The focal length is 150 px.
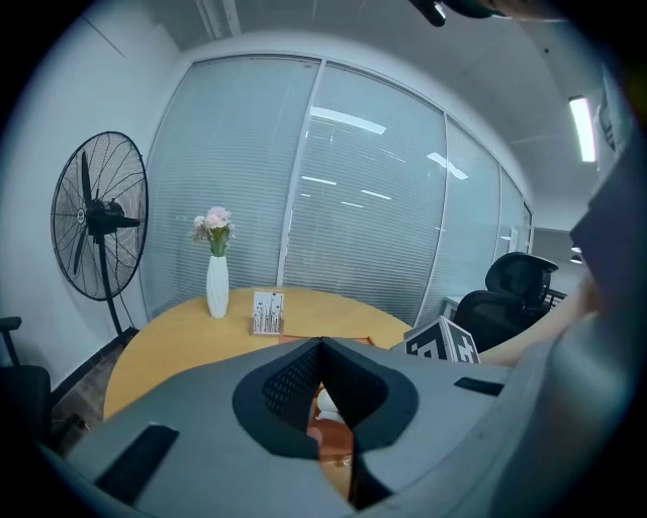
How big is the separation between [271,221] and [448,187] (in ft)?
4.672

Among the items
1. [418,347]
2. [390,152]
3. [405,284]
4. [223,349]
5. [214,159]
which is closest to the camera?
[418,347]

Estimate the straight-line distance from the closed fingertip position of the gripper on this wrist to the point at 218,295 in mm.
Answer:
496

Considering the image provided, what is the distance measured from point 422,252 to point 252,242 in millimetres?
1200

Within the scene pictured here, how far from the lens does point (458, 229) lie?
1.110 metres

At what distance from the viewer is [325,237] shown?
91.0 centimetres

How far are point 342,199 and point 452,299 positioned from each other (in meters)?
1.364

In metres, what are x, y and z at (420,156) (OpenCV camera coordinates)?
(0.733, -0.786, 0.932)

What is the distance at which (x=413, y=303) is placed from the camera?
114.4 centimetres

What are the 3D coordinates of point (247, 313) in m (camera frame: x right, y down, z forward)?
(-0.301, 0.213, 0.540)

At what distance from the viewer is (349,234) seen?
93.3 centimetres

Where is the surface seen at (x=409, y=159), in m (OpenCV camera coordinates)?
(0.627, -0.730, 0.922)

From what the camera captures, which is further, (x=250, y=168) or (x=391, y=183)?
(x=391, y=183)

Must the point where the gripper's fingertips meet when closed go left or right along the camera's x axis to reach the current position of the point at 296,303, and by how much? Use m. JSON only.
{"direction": "left", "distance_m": 0.142}

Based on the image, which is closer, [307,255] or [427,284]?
[307,255]

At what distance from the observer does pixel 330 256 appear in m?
0.935

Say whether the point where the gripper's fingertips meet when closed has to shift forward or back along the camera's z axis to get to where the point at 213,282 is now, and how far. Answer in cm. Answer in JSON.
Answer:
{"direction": "forward", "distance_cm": 31.9}

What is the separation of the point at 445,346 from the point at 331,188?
910 mm

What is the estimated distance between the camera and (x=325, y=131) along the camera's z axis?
79.4 cm

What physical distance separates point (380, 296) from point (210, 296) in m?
1.016

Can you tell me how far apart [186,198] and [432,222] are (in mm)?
1737

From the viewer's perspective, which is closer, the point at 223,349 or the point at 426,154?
the point at 223,349

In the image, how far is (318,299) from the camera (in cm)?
79.0

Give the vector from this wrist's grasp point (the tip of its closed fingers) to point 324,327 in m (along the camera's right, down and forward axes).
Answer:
(-0.010, 0.208, 0.441)

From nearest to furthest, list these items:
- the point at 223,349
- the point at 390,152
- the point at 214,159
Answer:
the point at 223,349, the point at 214,159, the point at 390,152

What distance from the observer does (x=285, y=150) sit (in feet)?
2.571

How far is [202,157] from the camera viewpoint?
2.295 feet
